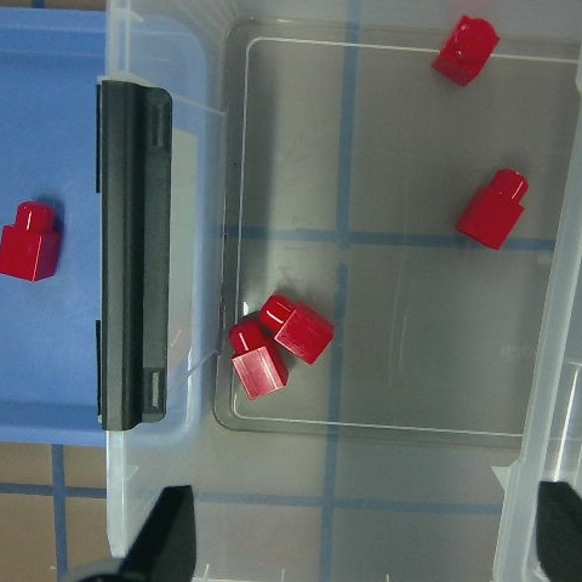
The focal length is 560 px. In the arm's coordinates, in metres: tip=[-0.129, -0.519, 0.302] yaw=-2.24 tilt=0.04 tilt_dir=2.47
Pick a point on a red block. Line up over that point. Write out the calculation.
Red block: at (28, 255)
Where the gripper would land: (336, 307)
Error right in the picture: about -0.233 m
Error up in the picture: about 0.051 m
Picture right, in the arm's axes = (cos(yaw), sin(yaw)) = (cos(-2.24), sin(-2.24)) = (-0.620, -0.784)
Picture up, in the arm's axes = (-sin(yaw), cos(yaw)) = (0.784, -0.620)
Move = error right * picture right + error up * picture up = -0.233 * (-0.620, -0.784) + 0.051 * (0.784, -0.620) = (0.184, 0.151) m
Target = tip + move = (-0.129, -0.519) + (0.184, 0.151) = (0.055, -0.368) m
Length of the move = sqrt(0.184^2 + 0.151^2) = 0.238 m
Lined up before moving (within 0.02 m)? 0.238 >= 0.02, so no
